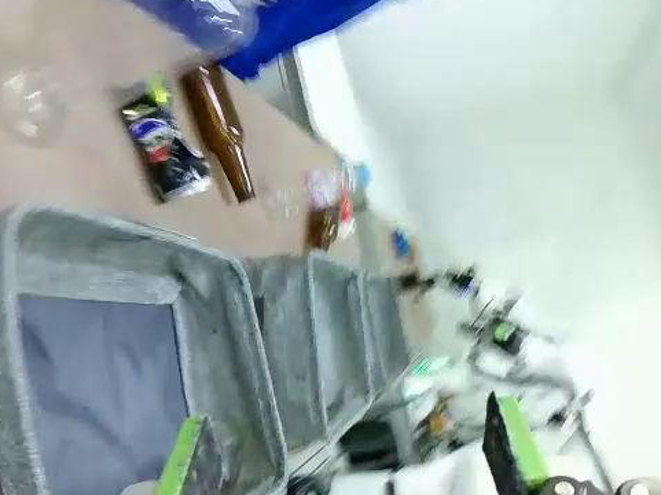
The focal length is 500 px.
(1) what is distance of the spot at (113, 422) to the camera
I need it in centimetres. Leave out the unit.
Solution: 34.4
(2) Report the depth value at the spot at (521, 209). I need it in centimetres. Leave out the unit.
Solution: 358.8
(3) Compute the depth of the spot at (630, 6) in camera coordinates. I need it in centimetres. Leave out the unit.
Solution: 253.9
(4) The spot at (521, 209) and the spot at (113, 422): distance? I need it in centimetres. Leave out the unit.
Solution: 364.7
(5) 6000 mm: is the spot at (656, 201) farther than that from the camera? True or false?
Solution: False.
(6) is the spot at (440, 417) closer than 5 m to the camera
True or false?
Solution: True.
